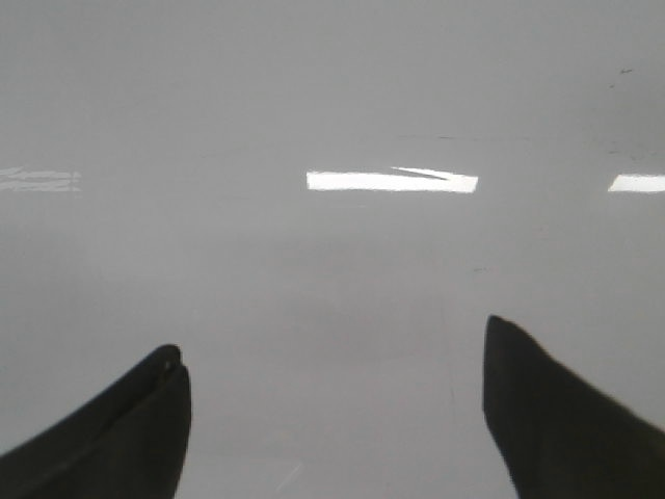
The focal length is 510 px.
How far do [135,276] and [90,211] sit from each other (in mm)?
61

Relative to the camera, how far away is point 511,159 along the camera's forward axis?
1.238 feet

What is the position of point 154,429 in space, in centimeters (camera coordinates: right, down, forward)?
(-3.2, 3.6, 9.5)

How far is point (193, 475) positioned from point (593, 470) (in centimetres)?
38.6

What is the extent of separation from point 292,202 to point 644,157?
257 mm

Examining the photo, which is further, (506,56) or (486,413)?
(506,56)

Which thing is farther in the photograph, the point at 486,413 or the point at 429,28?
the point at 429,28

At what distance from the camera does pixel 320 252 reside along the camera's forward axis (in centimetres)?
38.7

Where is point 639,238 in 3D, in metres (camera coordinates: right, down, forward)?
(0.223, 0.001, 0.371)

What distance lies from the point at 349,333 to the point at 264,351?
67 mm

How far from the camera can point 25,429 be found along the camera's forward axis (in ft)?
1.342

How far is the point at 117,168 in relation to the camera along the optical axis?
1.299 feet

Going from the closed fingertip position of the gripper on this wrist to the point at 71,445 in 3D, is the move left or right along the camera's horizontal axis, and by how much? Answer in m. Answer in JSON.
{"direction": "left", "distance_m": 0.041}

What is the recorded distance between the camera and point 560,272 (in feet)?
1.230

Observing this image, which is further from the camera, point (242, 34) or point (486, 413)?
point (242, 34)

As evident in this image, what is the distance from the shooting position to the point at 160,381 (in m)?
0.098

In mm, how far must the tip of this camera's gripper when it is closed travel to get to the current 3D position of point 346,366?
278

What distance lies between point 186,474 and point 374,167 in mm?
277

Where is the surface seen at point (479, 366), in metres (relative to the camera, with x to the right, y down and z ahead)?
(0.110, 0.095, 0.378)

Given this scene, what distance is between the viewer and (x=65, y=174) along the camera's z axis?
399mm

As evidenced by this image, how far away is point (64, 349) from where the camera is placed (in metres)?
0.403

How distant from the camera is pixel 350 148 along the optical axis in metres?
0.383

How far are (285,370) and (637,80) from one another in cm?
33.3

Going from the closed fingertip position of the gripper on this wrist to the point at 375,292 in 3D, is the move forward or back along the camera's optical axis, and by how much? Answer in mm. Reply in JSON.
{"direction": "forward", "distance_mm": 268}

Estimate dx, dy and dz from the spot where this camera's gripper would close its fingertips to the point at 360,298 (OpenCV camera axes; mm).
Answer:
(20, 14, 269)
